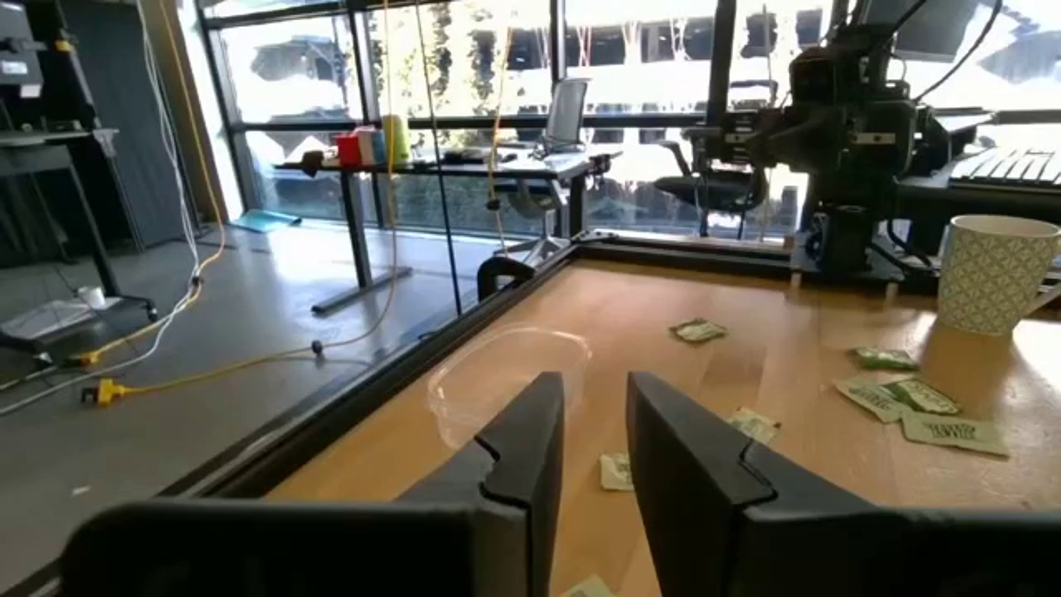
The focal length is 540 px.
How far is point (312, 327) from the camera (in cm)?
254.0
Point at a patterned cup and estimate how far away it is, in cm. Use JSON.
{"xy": [995, 272], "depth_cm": 51.0}
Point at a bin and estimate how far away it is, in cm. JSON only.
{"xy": [496, 368], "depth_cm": 46.9}
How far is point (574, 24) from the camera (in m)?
2.998
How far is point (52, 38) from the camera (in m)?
2.150
